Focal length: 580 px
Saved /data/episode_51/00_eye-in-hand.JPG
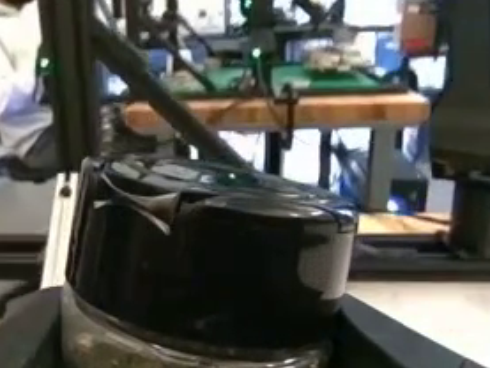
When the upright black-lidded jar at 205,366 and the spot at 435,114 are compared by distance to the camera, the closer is the upright black-lidded jar at 205,366.
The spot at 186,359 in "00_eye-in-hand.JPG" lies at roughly 0.079 m from the camera.
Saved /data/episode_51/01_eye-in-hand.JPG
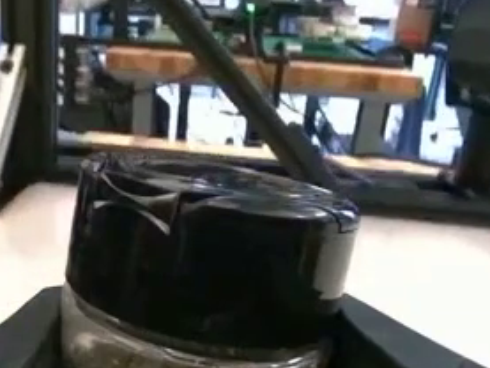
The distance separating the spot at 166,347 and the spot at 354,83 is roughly 1.245 m.
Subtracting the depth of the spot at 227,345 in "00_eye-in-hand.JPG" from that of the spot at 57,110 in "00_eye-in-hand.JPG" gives 0.407 m.
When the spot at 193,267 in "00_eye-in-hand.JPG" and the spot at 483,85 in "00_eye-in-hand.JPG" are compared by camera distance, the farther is the spot at 483,85 in "00_eye-in-hand.JPG".
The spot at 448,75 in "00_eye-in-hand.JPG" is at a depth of 0.506 m.
